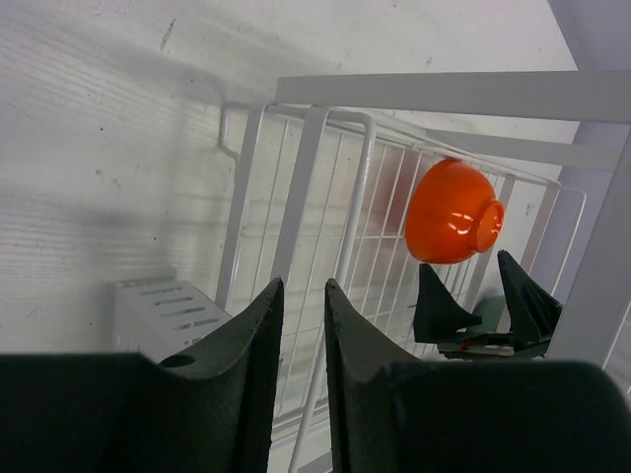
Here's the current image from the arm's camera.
Give me the range from the camera to the glossy orange bowl. [mm] Roughly is fine. -> 350
How far should the jaws open to grab the glossy orange bowl? [mm] Roughly is fine. -> 93
